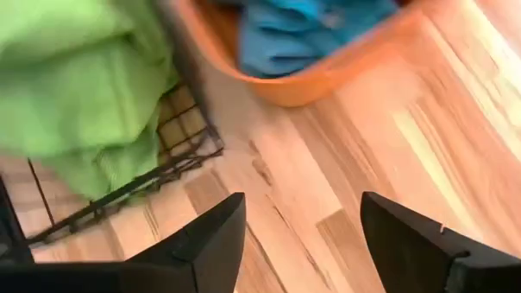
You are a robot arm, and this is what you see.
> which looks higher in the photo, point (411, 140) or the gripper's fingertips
point (411, 140)
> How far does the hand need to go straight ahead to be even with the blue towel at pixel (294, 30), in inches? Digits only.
6.4
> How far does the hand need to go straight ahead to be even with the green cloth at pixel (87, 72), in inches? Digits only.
5.5
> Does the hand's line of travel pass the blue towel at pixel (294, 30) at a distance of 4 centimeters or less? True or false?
false
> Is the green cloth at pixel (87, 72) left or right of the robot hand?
left
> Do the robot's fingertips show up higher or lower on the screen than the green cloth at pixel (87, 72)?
lower
